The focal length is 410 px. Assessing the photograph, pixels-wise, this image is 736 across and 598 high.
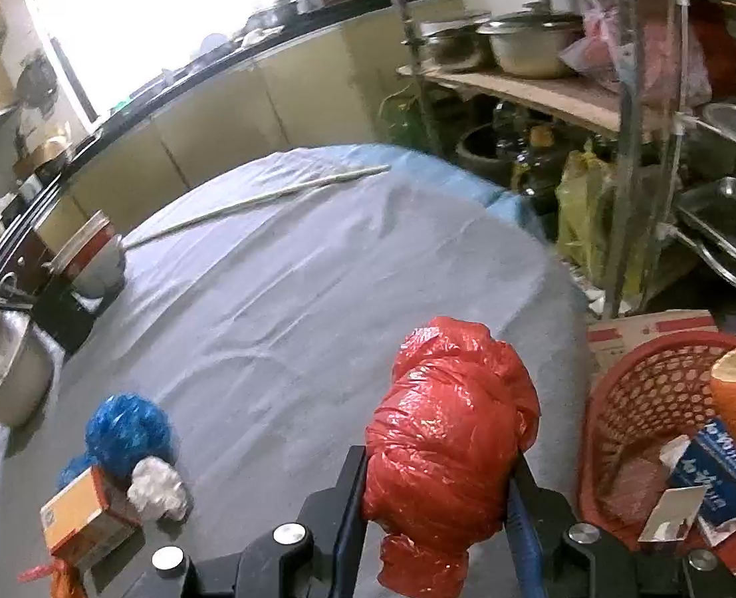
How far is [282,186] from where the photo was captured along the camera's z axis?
562 mm

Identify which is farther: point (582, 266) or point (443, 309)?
point (582, 266)

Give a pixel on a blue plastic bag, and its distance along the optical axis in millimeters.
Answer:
(129,436), 261 millimeters

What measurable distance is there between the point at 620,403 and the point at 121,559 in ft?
1.453

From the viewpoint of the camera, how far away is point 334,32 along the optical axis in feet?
4.267

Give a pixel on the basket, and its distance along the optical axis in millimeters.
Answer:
[638,402], 301 millimeters

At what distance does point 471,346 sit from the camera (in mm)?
118

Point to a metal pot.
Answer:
[6,362]

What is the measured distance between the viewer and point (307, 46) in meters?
1.308

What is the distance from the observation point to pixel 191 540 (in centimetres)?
23.5

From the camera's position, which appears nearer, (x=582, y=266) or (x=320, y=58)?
(x=582, y=266)

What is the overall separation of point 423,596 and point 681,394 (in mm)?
348

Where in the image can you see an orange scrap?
(66, 585)

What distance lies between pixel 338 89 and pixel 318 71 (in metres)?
0.109

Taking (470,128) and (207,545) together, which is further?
(470,128)

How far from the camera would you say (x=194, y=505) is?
0.256 m

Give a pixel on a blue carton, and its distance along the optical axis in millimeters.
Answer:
[728, 475], 220 millimeters

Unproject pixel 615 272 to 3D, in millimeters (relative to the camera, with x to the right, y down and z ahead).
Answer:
(415, -56, 601)

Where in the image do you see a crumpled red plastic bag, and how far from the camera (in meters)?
(449, 462), 0.090 meters

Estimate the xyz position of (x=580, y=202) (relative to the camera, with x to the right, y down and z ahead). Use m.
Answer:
(0.378, -0.187, 0.659)

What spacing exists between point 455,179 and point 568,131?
47.5 centimetres

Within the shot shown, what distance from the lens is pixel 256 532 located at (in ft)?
0.743

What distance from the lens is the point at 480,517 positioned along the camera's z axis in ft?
0.282
